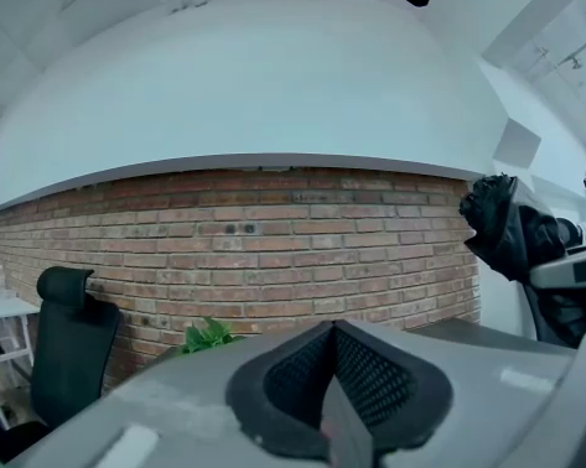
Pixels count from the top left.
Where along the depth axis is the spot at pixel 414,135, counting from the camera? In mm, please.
About 571 mm.
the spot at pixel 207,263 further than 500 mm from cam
Yes.
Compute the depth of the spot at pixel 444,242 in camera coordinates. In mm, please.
About 658 mm.
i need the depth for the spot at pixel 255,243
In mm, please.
About 670 mm.
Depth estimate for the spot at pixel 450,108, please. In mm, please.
About 594 mm.
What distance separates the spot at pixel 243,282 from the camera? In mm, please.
About 653 mm.
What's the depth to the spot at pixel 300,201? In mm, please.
About 687 mm.
